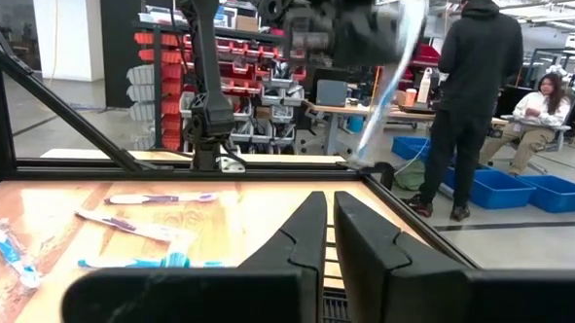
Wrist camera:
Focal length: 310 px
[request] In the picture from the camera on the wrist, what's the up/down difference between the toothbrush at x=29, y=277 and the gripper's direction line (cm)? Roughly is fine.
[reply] down: 20
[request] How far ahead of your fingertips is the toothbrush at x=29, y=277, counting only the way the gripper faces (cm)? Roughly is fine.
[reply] 18
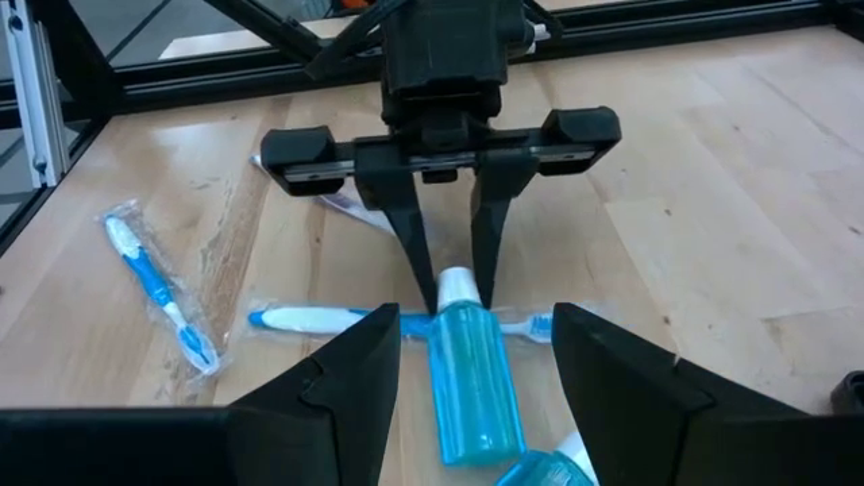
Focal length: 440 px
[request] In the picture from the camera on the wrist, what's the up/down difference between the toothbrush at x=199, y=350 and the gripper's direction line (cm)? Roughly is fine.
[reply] down: 7
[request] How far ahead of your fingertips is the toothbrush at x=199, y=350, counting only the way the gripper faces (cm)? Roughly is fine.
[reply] 9
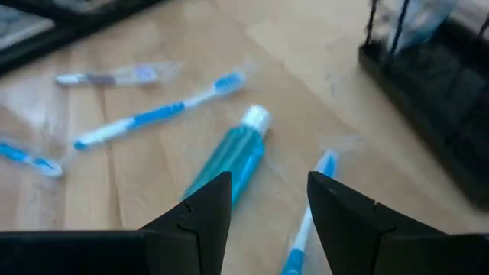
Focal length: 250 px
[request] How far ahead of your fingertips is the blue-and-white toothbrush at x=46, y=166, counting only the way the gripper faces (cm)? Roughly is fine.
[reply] 10
